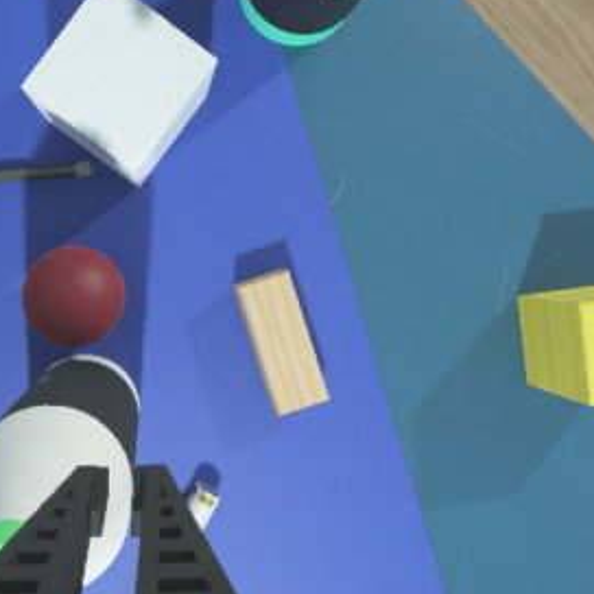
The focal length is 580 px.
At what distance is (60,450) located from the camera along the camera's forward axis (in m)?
0.166

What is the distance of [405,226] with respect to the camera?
1.087 ft

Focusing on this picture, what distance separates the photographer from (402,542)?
341 millimetres

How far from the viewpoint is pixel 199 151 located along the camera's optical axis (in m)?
0.298

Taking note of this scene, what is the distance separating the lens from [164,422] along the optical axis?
304mm

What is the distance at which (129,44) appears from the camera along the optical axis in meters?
0.230

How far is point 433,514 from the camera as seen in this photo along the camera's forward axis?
0.347m

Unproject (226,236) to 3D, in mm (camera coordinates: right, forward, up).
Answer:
(-40, 305, 32)

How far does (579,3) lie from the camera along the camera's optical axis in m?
1.198

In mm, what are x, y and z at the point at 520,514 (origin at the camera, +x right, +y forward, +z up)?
(116, 359, -118)
